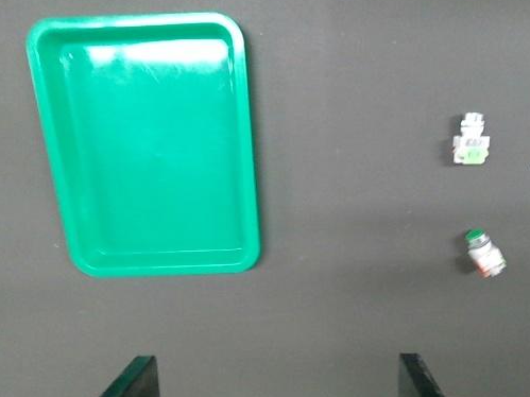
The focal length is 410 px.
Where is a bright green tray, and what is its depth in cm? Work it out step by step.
Position in the image: (143, 93)
Opposite edges: (133, 16), (152, 273)
Size in the image = √((152 − 133)² + (273 − 16)²) = 258 px
Physical size ≈ 33.0 cm
Distance = focal length × physical size / size in the image = 410 × 33.0 / 258 = 52.4 cm
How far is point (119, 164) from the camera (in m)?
0.56
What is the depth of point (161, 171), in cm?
56.1
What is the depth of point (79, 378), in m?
0.66
